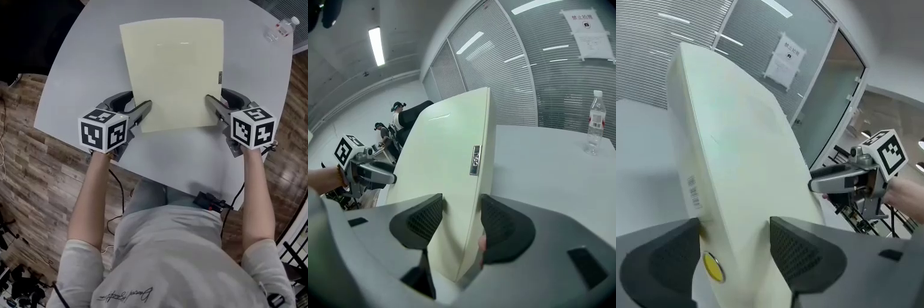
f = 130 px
**Need depth of the surface at 721,53 from the camera.**
That's 93.4 centimeters.

**Work out how far the surface at 754,131 is from the camera's viewpoint.**
Maybe 13.9 centimeters.

**Please report the distance between the lens and the surface at 812,146.**
Roughly 229.5 centimeters.

**Which is nearest the camera out of the surface at 826,115 and the surface at 691,117?**
Looks like the surface at 691,117.

